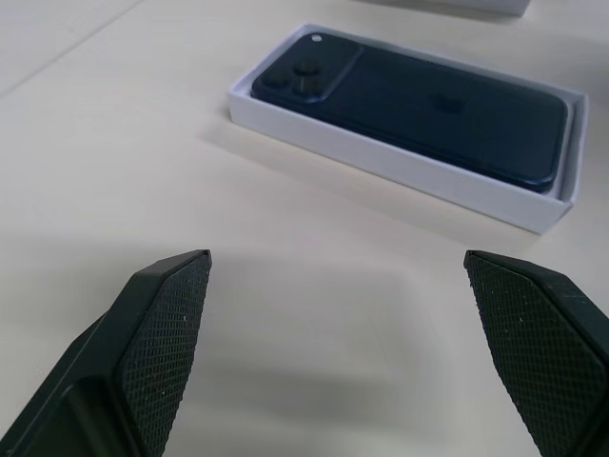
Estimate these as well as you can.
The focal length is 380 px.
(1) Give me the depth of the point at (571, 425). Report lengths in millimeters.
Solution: 62
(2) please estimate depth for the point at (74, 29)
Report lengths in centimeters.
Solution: 25
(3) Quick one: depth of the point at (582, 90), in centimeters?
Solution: 22
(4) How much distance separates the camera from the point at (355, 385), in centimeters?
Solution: 11
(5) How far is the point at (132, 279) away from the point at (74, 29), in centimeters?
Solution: 26
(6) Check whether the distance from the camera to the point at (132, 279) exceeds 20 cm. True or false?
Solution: false
